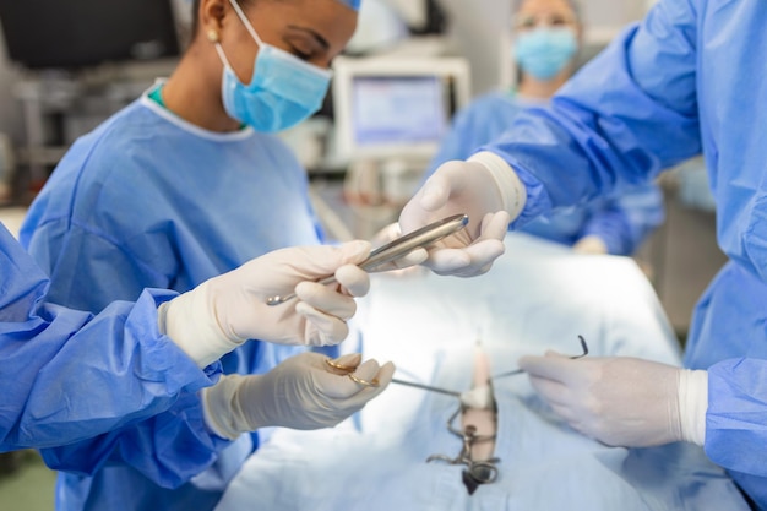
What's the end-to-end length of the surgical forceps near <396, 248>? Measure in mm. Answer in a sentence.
The longest side of the surgical forceps near <396, 248> is approximately 203 mm.
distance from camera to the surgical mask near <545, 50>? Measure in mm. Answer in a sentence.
The distance between the lens and the surgical mask near <545, 50> is 2295 mm.
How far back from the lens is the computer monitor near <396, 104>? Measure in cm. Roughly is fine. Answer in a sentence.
Relative to the camera, the computer monitor near <396, 104> sits at a depth of 248 cm.
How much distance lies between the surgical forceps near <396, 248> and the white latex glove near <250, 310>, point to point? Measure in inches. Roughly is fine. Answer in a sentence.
Measured point to point, the surgical forceps near <396, 248> and the white latex glove near <250, 310> are 6 in apart.
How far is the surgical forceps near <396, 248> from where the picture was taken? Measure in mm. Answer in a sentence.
From the lens, the surgical forceps near <396, 248> is about 948 mm away.
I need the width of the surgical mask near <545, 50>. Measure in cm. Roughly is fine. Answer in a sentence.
The true width of the surgical mask near <545, 50> is 14 cm.
